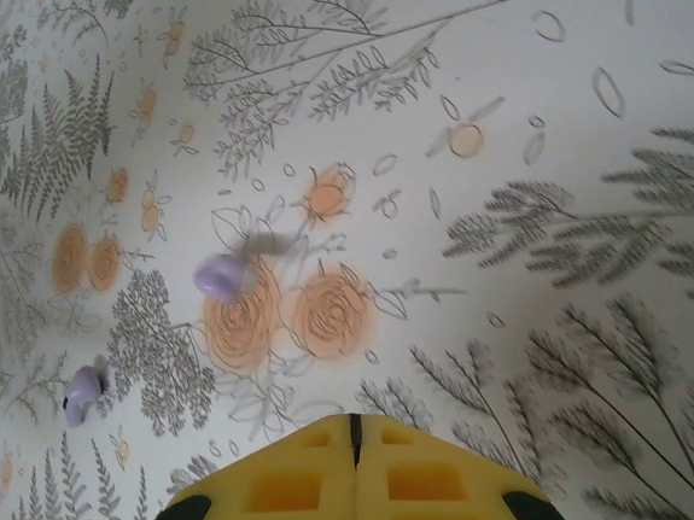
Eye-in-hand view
What distance is the spot at [175, 313] from the camera at in centimetres?
=> 19.4
What distance is the spot at [314, 63] from the camera at in centimetres?
=> 16.6
What distance is the spot at [503, 310] from the camera at in centimetres?
=> 11.4
What distance is the spot at [182, 170] from the camera at in centimetres?
=> 20.6
What distance is the spot at [643, 40] from the camera at in centimetres?
=> 10.4
